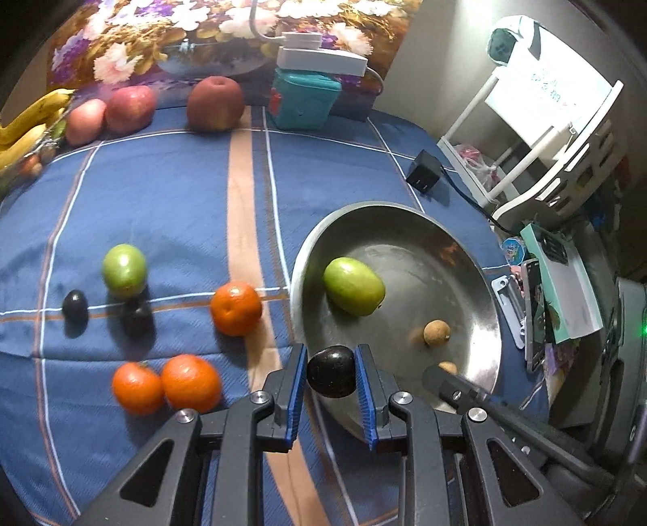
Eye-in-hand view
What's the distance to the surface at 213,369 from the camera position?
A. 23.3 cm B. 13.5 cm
B
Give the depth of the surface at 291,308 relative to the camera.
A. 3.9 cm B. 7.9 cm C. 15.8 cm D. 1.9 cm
C
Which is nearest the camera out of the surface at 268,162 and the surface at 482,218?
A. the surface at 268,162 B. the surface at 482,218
A
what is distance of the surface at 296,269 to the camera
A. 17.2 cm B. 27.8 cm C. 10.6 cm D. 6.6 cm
A
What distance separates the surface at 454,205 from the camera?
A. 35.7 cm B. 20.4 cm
A
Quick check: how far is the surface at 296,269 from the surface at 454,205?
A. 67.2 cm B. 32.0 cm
B
